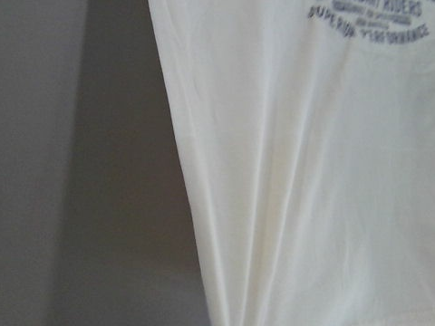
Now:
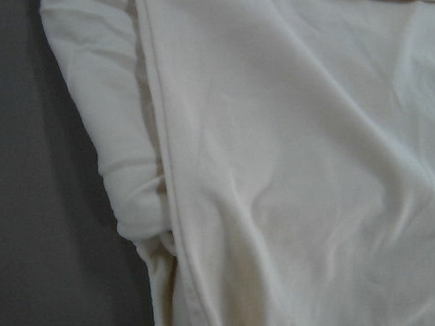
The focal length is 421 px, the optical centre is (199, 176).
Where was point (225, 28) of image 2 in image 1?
out of view
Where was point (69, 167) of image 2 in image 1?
out of view
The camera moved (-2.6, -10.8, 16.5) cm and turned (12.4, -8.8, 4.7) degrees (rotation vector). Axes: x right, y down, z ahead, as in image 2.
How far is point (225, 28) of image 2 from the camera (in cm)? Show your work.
In image 1: out of view, so can't triangulate
Depth by eye ≈ 18.7 cm
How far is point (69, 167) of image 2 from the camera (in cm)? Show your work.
In image 1: out of view, so can't triangulate
Depth by eye ≈ 17.2 cm
